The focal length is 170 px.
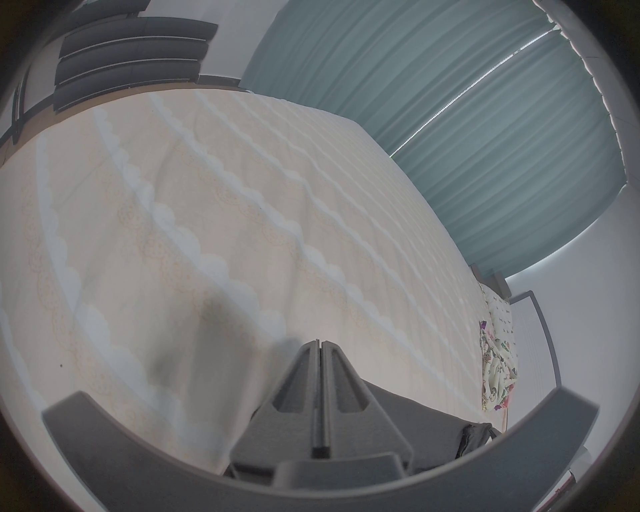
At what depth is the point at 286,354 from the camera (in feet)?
0.350

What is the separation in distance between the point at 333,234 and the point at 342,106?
1.557 m

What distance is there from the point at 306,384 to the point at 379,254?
0.700ft

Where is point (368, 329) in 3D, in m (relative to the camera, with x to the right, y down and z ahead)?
(0.049, 0.075, 0.164)

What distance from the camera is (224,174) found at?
14.8cm

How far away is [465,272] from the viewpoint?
0.781 m

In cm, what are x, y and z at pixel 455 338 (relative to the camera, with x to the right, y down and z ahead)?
(31.2, 19.0, 31.0)

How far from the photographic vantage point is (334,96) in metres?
1.130

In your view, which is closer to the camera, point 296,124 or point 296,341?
point 296,341

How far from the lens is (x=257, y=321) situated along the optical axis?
0.106 metres

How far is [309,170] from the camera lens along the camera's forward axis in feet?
0.800

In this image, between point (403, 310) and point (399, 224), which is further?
point (399, 224)

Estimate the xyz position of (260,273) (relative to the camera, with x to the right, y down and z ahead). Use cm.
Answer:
(-4.4, 1.3, 12.4)

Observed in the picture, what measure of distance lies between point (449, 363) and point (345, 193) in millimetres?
373

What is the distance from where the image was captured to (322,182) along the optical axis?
25.0 cm

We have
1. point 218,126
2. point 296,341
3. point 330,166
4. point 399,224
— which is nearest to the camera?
point 296,341

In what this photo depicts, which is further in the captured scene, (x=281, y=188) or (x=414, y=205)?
(x=414, y=205)

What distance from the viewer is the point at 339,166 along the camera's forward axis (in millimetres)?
328

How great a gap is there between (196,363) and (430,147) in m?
1.618

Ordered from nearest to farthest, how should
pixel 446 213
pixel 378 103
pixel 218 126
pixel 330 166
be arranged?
pixel 218 126 → pixel 330 166 → pixel 378 103 → pixel 446 213

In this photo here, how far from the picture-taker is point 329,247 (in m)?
0.186

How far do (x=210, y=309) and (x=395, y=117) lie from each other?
5.222ft

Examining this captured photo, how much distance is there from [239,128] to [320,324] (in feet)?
0.892
